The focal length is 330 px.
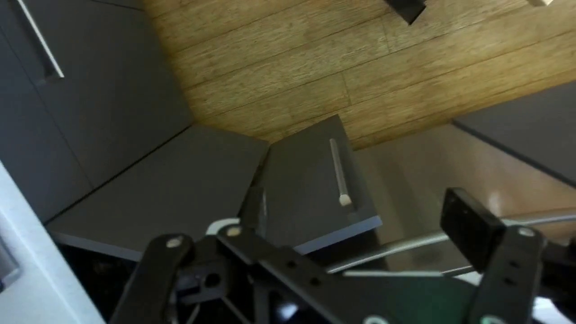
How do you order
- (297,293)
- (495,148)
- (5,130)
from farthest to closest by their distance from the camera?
1. (495,148)
2. (5,130)
3. (297,293)

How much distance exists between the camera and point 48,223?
1.779 ft

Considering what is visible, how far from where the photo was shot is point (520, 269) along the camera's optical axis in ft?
0.294

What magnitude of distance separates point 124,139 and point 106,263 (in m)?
0.329

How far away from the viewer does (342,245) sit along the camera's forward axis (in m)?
0.641

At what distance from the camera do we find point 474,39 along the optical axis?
1.190 m

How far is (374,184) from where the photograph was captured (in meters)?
0.920

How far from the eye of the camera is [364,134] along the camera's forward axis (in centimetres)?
132.8

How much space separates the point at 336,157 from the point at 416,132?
2.344 ft

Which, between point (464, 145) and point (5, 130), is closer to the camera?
point (5, 130)

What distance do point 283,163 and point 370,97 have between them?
1.693 feet

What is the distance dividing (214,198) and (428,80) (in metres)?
0.935

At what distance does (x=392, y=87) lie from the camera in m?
1.265

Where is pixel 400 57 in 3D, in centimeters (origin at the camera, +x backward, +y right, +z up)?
(-122.7, 41.0, 39.2)

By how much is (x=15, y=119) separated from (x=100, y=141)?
192 mm

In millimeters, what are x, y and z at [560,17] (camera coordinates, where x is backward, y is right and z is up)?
(-1148, 939, 505)

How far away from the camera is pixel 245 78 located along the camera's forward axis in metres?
1.290

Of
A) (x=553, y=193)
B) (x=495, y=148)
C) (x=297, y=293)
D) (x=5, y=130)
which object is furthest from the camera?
(x=495, y=148)

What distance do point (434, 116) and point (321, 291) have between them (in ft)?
4.414

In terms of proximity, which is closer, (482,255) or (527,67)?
(482,255)

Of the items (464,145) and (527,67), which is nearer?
(464,145)

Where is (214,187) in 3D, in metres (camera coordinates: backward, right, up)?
(-0.811, -0.185, -0.061)

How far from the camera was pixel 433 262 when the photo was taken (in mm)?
537
